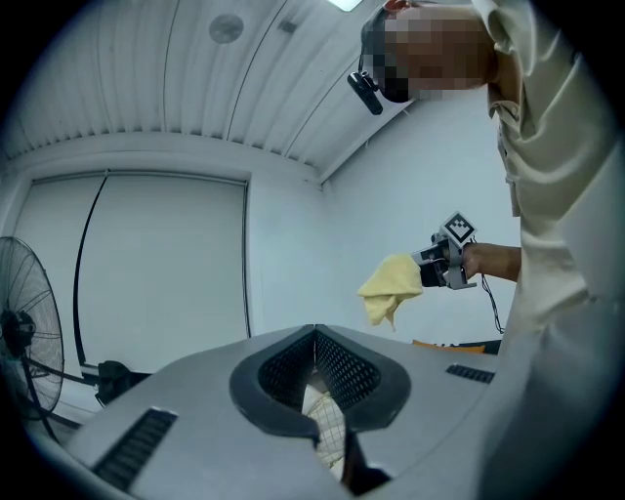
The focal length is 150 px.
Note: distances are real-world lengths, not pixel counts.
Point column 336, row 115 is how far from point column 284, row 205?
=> about 3.9 feet
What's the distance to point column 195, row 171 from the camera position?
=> about 4.1 feet
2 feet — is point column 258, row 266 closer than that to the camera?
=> no
